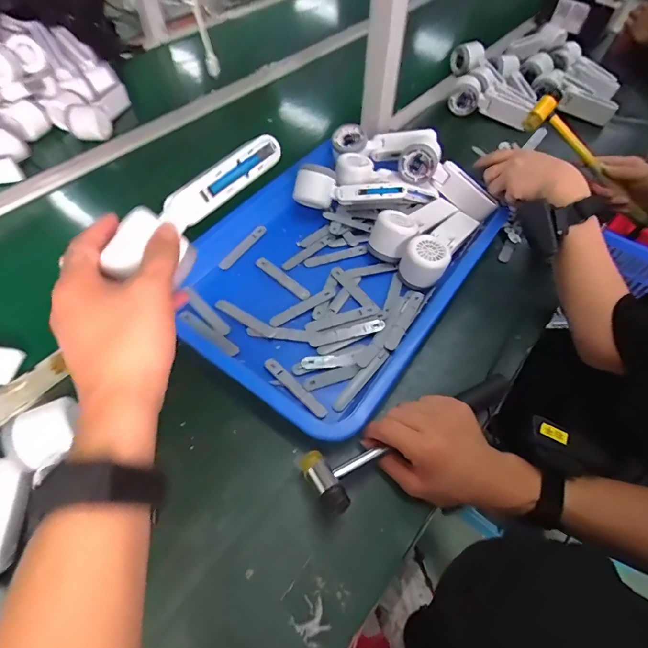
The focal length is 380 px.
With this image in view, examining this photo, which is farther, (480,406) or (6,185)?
(6,185)

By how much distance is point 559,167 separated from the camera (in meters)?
0.496

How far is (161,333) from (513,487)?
1.089 ft

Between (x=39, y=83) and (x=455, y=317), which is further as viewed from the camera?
(x=39, y=83)

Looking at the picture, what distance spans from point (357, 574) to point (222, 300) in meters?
0.347

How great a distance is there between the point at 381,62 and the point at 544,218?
15.53 inches

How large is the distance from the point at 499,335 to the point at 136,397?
0.427 meters

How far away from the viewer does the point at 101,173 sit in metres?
0.714

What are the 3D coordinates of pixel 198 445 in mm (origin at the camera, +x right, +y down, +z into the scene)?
(-132, 128, 401)

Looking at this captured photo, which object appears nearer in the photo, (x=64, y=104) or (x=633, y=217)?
(x=633, y=217)

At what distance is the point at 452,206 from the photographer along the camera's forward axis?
594 mm

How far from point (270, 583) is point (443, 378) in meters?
0.278

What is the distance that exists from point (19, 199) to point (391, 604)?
89.3cm

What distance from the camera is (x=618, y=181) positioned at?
59.1cm

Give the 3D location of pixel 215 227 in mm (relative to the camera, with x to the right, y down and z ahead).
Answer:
(-166, -147, 581)

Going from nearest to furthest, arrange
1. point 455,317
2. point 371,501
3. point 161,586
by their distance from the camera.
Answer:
point 161,586, point 371,501, point 455,317

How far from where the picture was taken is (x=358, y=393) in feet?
1.423

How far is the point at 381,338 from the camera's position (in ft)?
1.530

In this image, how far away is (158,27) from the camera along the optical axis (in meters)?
1.002

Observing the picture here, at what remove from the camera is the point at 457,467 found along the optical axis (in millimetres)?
346

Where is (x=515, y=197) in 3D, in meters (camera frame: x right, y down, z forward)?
(0.269, -0.178, 0.535)

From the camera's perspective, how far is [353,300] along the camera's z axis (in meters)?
0.506

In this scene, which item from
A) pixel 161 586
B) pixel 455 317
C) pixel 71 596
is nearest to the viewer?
pixel 71 596
